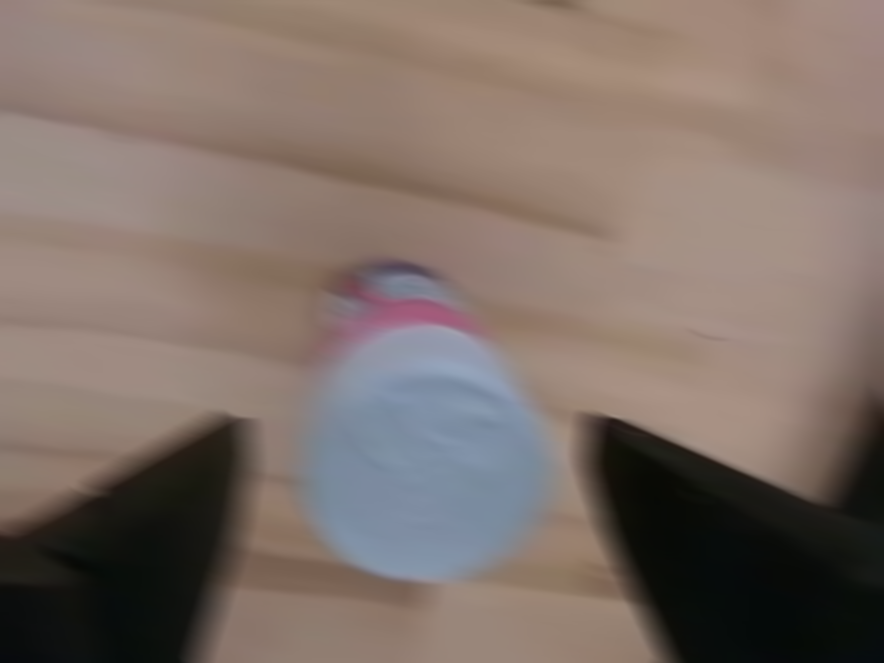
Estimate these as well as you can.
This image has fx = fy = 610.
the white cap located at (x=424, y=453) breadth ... 3.9 cm
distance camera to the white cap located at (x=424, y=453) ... 9.8 cm
